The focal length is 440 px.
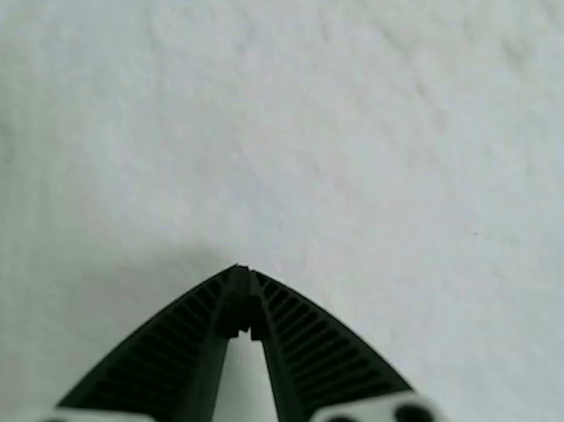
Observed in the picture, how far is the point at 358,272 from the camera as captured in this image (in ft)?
0.446

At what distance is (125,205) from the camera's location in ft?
0.472

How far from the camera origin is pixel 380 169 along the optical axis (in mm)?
139

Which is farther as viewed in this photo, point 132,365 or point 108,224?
point 108,224

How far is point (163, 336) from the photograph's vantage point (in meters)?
0.097

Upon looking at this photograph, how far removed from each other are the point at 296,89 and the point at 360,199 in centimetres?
4.1

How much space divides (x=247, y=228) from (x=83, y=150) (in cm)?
6.1

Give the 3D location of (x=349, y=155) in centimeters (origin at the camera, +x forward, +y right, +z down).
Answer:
(14.0, 2.1, -1.8)

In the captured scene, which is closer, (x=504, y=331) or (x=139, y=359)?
(x=139, y=359)

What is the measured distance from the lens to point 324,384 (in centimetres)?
8.5

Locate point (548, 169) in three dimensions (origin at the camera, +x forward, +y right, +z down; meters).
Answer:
(0.136, 0.080, -0.013)

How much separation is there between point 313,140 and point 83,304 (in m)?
0.090

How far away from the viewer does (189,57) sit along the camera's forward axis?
148 millimetres

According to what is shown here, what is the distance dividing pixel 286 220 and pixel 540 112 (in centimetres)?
8.4

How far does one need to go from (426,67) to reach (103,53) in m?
0.107

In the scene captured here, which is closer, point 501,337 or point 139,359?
point 139,359

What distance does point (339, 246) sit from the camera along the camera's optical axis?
13.7 centimetres

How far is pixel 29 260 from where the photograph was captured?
0.144m

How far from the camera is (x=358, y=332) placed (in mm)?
135

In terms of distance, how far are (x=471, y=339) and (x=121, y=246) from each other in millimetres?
110

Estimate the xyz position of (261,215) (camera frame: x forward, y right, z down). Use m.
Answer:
(0.140, -0.007, 0.001)
